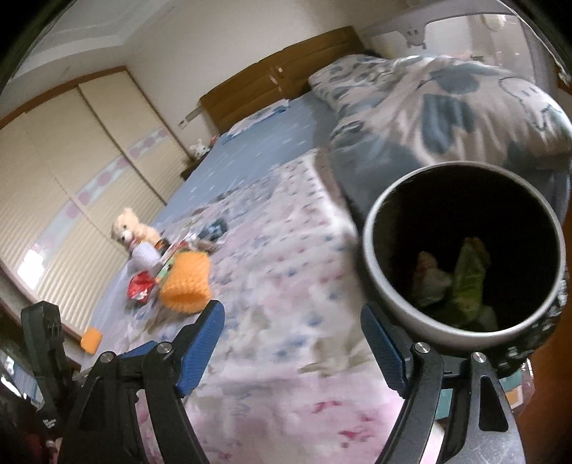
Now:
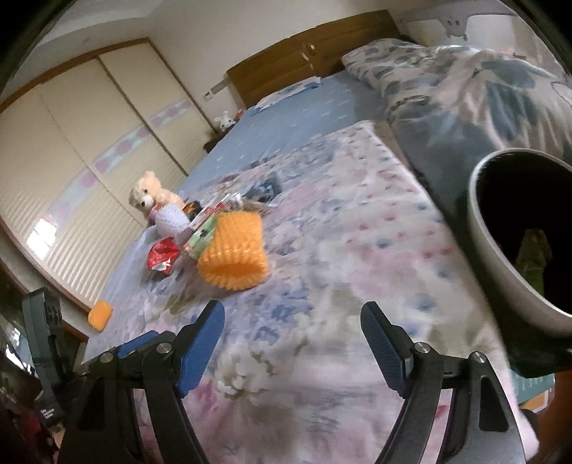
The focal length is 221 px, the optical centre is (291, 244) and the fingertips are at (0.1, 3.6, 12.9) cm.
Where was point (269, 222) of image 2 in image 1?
[217, 257]
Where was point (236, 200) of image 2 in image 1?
[191, 240]
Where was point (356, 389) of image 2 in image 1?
[261, 383]
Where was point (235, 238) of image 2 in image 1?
[184, 274]
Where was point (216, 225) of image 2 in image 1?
[175, 262]
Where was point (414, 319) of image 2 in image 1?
[303, 332]
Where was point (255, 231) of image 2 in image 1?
[200, 267]
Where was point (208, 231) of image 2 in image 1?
[173, 266]
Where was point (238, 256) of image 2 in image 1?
[186, 288]
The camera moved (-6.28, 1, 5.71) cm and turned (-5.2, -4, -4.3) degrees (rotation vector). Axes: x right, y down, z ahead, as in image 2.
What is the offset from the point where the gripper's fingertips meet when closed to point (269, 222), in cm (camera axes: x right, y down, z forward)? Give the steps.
In image 1: (217, 257)
Lens distortion: too large to triangulate
Depth by eye: about 28.5 cm
Right of the camera = (x - centre x) * depth / focal length = (269 - 291) * 28.5 / 221 = -2.8 cm
Down from the camera = (y - centre y) * depth / focal length = (222 - 244) * 28.5 / 221 = -2.8 cm
From the fingertips = (right, down, depth) - fingertips = (-2.8, -2.8, 28.5) - (0.1, 3.6, 12.9) = (-2.9, -6.4, 15.6) cm
Is that point where the fingertips would close? no
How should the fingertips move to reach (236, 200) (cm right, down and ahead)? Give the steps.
In image 1: (191, 240)
Lens distortion: too large to triangulate
Depth by eye: about 28.1 cm
Right of the camera: about -7.2 cm
Down from the camera: about -5.8 cm
From the fingertips = (right, down, depth) - fingertips = (-7.2, -5.8, 28.1) - (0.1, 3.6, 12.9) = (-7.3, -9.4, 15.2) cm
Is that point where the fingertips would close? no
